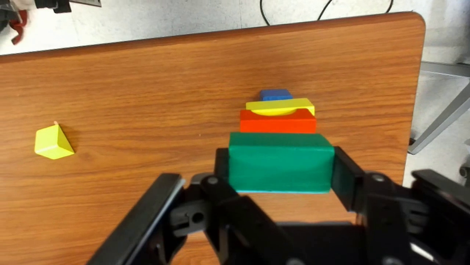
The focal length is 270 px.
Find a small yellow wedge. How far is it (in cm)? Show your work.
Location: (51, 143)
Endpoints: (42, 129), (58, 158)
Apparent span = √((58 - 42)² + (158 - 129)²) = 33 px
Physical span ≈ 3.9 cm
Depth = focal length × physical span / apparent span = 270 × 3.9 / 33 = 31.9 cm
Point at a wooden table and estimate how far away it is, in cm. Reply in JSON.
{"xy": [147, 92], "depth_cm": 29.9}
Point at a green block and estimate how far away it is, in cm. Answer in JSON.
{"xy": [281, 167], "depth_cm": 15.3}
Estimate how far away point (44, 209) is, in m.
0.36
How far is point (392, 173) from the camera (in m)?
0.34
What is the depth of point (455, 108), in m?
0.97
